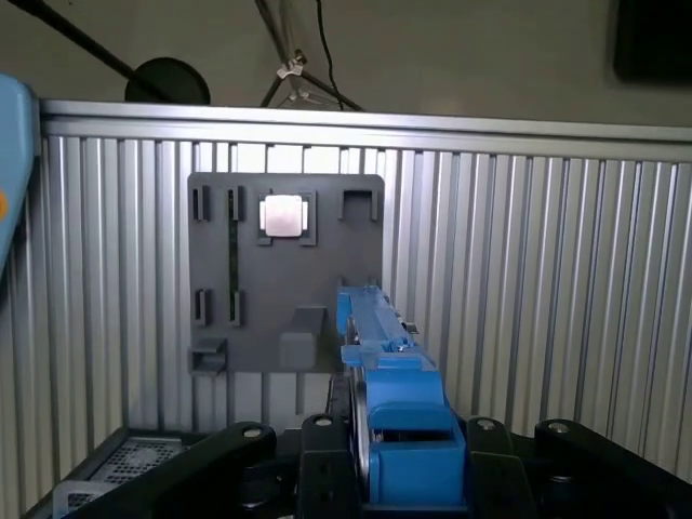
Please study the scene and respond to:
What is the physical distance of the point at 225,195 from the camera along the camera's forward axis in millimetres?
449

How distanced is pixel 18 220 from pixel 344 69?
3.360ft

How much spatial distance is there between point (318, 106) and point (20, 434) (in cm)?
97.2

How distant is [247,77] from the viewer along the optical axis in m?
1.260

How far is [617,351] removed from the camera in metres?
0.477

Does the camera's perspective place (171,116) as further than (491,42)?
No

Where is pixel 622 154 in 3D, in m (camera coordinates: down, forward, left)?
(-0.122, 0.464, -0.303)

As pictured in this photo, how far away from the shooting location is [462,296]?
472mm

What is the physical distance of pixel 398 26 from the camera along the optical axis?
1252mm

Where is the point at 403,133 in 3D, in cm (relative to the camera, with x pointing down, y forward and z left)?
(-14.4, 46.6, -6.3)

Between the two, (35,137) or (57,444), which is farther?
(57,444)

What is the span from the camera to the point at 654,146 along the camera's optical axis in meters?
0.463

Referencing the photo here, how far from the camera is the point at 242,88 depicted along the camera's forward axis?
4.139 feet

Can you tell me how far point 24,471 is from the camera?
18.70 inches

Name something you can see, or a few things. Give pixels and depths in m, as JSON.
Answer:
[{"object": "disk", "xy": [391, 378], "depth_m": 0.117}, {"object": "small square silver chip", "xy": [283, 214], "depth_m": 0.442}]

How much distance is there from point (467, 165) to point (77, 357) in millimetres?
476

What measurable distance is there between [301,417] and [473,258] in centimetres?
25.8

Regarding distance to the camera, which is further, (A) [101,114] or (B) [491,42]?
(B) [491,42]
